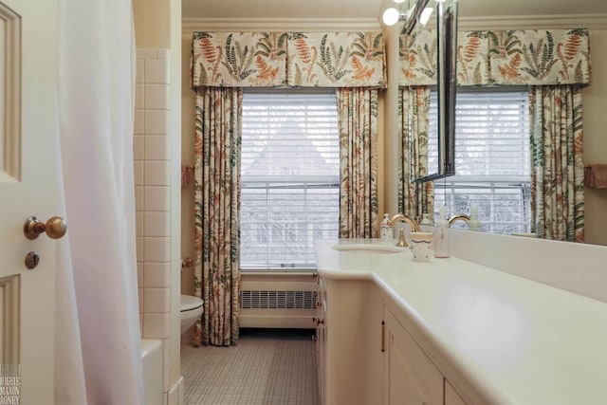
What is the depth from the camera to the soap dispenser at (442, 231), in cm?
153.7
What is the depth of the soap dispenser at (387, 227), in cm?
234.0
